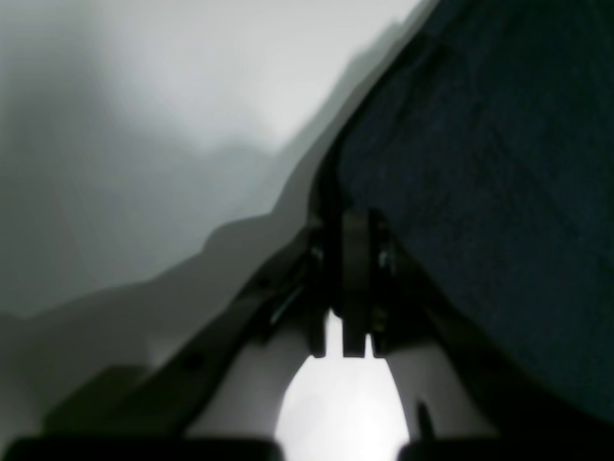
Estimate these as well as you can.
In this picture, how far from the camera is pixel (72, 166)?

I'd say 104 mm.

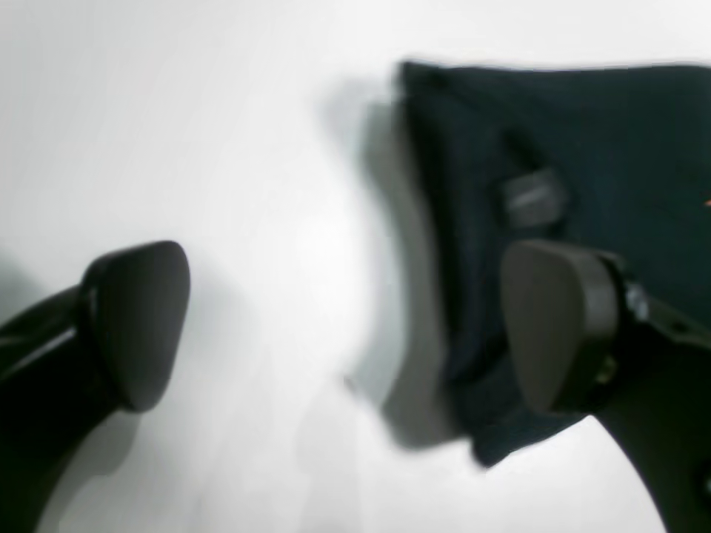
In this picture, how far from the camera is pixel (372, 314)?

I'd say 201 mm.

